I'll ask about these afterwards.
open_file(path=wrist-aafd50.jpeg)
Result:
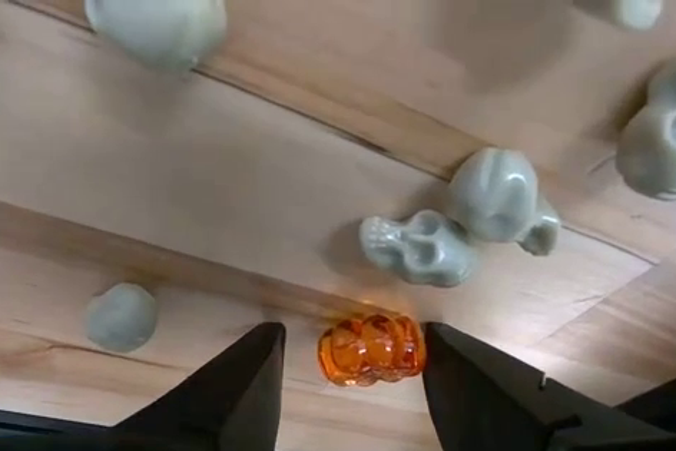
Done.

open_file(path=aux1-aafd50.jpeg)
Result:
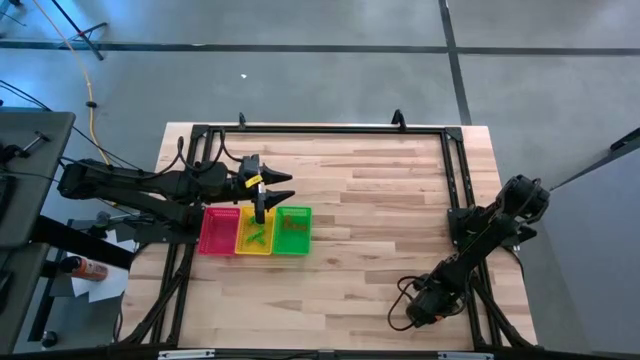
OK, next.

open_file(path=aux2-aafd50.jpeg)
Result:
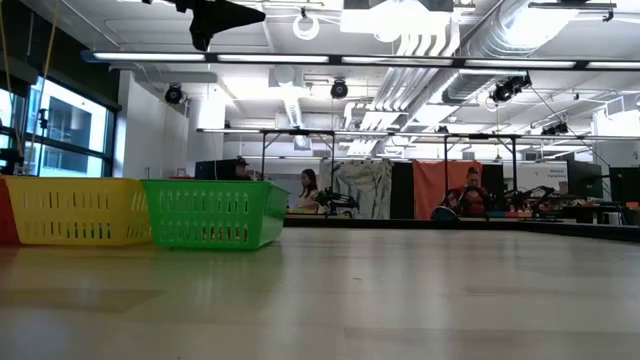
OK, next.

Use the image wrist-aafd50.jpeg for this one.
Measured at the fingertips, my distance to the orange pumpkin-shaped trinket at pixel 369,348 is 13 millimetres.
